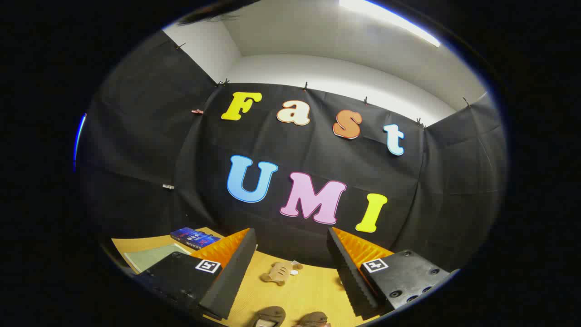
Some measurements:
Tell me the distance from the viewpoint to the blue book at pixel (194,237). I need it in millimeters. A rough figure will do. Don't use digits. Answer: five hundred eighty-six millimetres
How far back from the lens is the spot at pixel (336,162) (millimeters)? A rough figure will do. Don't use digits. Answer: nine hundred thirteen millimetres
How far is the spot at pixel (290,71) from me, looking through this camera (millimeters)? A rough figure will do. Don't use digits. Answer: one thousand one hundred eighty millimetres
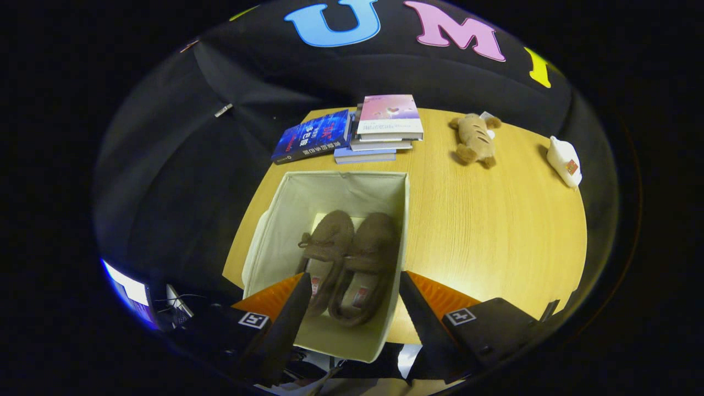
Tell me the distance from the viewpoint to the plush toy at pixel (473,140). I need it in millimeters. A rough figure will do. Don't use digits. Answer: three hundred seventy millimetres
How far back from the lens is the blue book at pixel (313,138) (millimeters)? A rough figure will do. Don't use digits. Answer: four hundred eighty millimetres
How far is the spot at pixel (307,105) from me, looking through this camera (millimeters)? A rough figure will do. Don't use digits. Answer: seven hundred fourteen millimetres
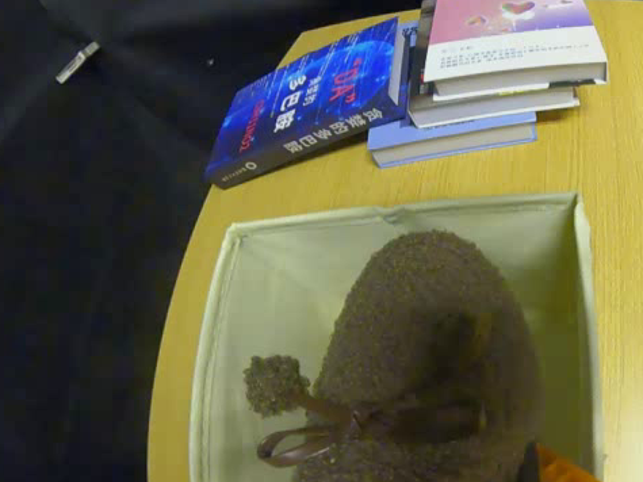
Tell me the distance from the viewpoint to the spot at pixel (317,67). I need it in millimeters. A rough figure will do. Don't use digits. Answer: five hundred five millimetres
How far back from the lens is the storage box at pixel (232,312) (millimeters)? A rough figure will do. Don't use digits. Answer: two hundred thirty-six millimetres
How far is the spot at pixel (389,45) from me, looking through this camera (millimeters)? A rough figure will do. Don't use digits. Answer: four hundred forty-four millimetres
